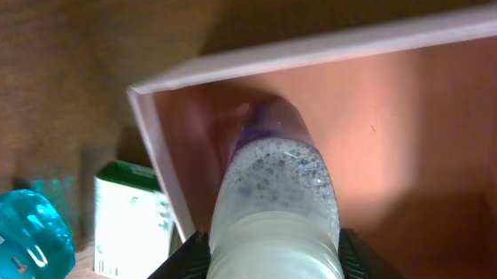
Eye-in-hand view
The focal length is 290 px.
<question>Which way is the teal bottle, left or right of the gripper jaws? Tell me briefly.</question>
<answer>The teal bottle? left.</answer>
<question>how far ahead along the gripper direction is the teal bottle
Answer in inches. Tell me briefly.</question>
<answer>Around 2.9 inches forward.</answer>
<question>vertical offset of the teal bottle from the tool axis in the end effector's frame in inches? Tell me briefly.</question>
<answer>3.1 inches down in the wrist view.</answer>
